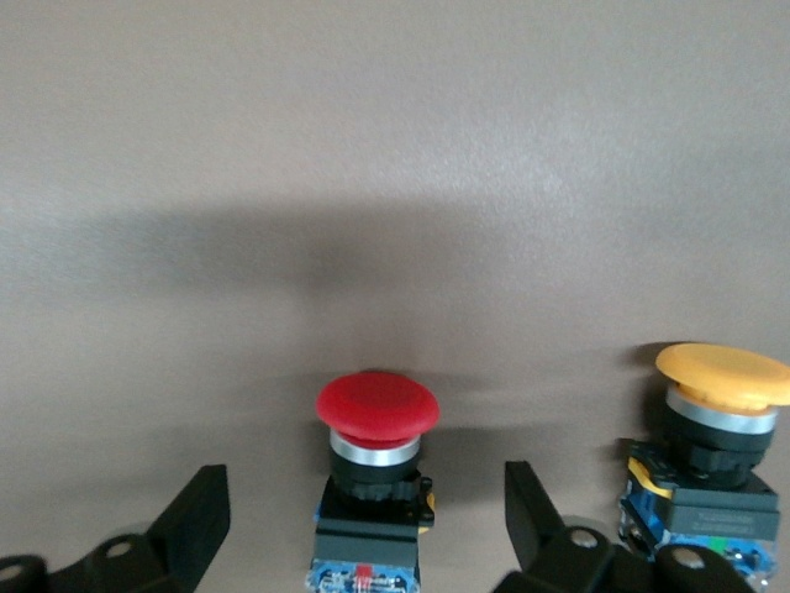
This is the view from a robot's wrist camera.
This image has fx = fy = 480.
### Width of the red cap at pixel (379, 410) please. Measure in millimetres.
Around 38 mm

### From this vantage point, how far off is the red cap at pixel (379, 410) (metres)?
Around 0.146 m

